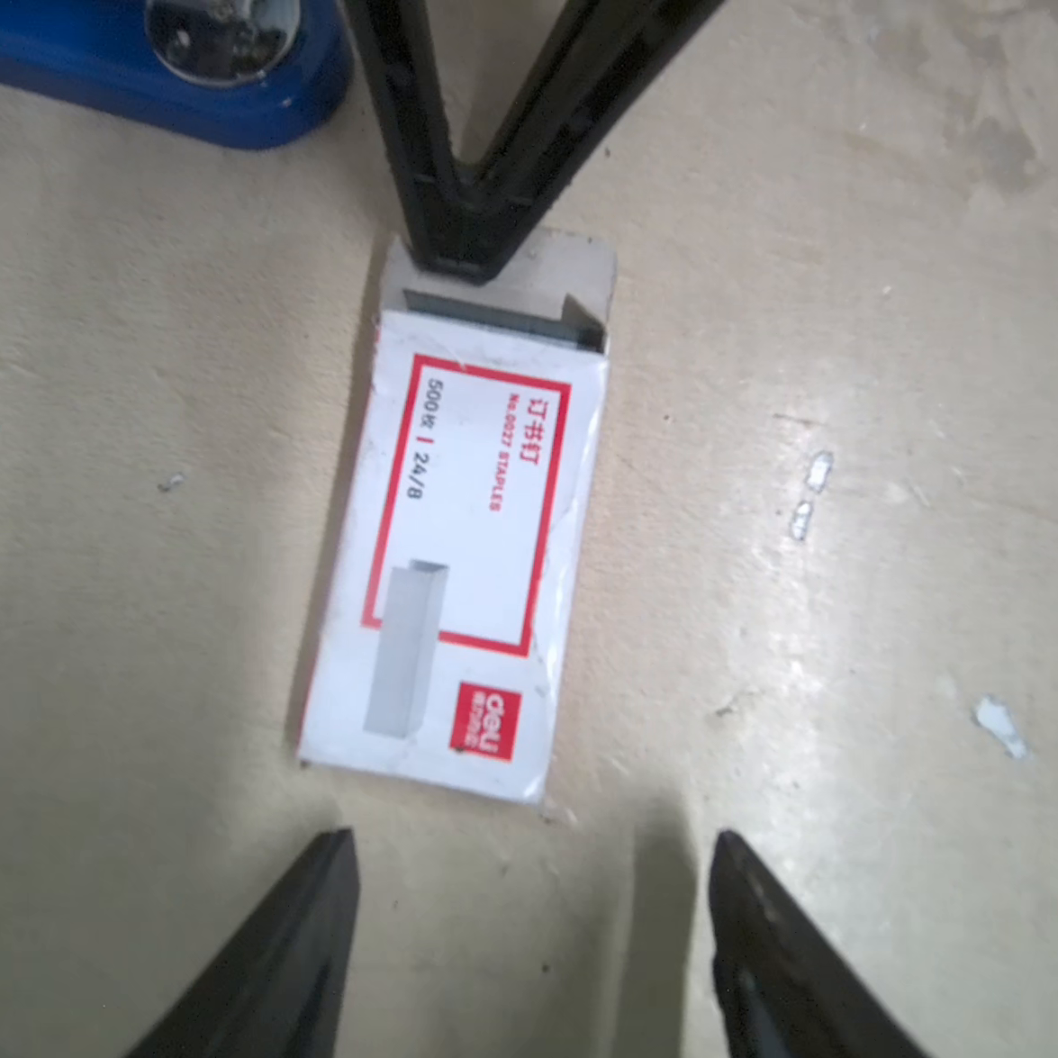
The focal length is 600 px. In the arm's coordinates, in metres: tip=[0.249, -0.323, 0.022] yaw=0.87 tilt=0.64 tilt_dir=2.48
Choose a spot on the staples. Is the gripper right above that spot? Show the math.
Staples: pixel (502, 328)
Going straight down, the gripper lands at: (521, 853)
Error right in the picture ≈ -0.003 m
Error up in the picture ≈ 0.088 m
Picture right, in the arm's axes = (cos(yaw), sin(yaw)) = (cos(0.87), sin(0.87)) = (0.645, 0.764)
Picture up, in the arm's axes = (-sin(yaw), cos(yaw)) = (-0.764, 0.645)
Move = error right × picture right + error up × picture up = -0.003 × (0.645, 0.764) + 0.088 × (-0.764, 0.645) = (-0.069, 0.054) m
Goal = tip + move = (0.249, -0.323) + (-0.069, 0.054) = (0.180, -0.269) m
Length of the move = √((-0.069)² + 0.054²) = 0.088 m
Lined up (within 0.02 m)? 0.088 ≥ 0.02, so no
